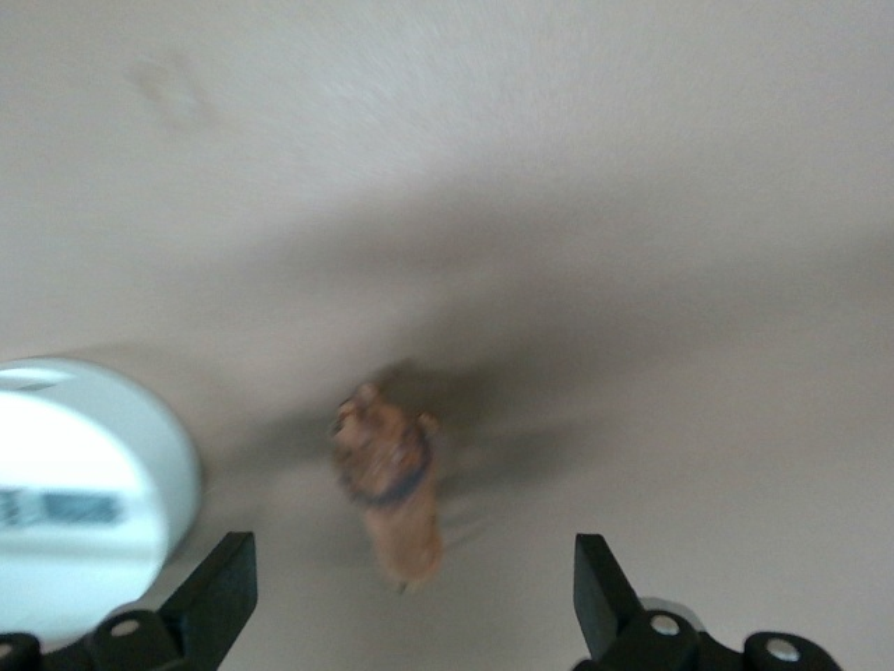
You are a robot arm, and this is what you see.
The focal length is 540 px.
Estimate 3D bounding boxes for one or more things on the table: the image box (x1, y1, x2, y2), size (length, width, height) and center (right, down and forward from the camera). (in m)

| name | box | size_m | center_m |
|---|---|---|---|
| brown dog figurine | [332, 383, 443, 591] | [0.091, 0.033, 0.066] | [-0.018, 0.060, 0.224] |

